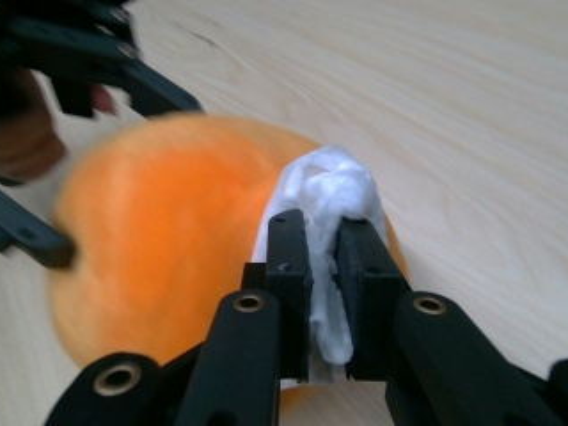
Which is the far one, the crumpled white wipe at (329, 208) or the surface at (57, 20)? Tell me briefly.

The surface at (57, 20) is further.

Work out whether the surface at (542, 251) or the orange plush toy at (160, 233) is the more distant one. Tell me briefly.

The surface at (542, 251) is farther.

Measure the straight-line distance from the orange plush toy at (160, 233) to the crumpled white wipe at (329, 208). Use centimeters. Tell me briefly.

I get 6 cm.

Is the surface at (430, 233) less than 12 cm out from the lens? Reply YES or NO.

NO

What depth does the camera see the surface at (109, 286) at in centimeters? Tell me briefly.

The camera is 12 cm from the surface at (109, 286).

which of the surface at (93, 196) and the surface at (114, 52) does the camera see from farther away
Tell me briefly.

My answer is the surface at (114, 52).

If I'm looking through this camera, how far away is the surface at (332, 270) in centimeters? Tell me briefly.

Around 9 cm.

